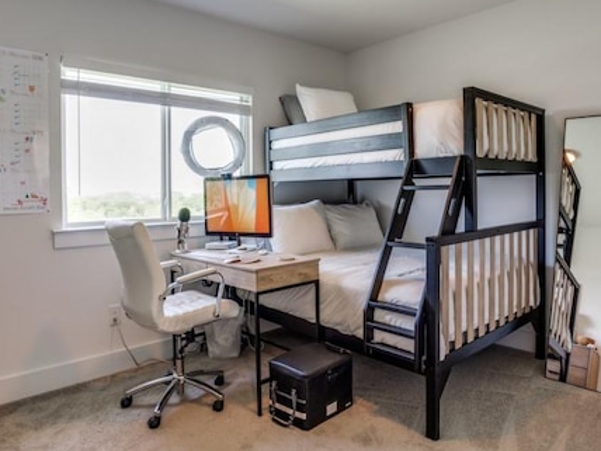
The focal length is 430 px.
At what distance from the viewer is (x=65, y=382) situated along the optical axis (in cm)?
285

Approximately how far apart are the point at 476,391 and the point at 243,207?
1858 mm

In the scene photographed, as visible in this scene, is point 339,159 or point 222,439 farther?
point 339,159

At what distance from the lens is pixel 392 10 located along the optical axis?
3148mm

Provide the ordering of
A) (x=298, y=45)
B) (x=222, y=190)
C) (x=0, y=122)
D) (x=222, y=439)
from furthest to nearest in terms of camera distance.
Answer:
1. (x=298, y=45)
2. (x=222, y=190)
3. (x=0, y=122)
4. (x=222, y=439)

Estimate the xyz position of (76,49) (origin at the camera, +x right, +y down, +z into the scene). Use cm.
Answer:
(-138, -110, 278)

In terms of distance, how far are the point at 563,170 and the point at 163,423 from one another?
9.17 ft

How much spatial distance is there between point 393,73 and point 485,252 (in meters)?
2.15

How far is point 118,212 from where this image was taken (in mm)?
3087

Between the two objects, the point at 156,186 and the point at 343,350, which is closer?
the point at 343,350

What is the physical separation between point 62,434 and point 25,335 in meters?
0.71

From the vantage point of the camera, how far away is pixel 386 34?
12.1ft

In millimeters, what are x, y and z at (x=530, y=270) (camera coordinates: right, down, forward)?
(1513, 293, 2749)

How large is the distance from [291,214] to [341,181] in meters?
0.98

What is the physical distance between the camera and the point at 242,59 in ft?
11.5

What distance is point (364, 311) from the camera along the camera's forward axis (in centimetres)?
229

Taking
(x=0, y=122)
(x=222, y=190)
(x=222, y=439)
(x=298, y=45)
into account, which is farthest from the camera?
(x=298, y=45)

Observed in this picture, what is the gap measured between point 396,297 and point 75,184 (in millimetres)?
2126

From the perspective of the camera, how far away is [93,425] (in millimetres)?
2397

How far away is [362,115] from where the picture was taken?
2.73 meters

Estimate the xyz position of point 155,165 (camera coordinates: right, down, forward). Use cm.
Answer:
(-104, -45, 323)

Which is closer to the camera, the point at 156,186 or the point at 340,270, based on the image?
the point at 340,270

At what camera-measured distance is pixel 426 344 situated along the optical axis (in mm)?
2052
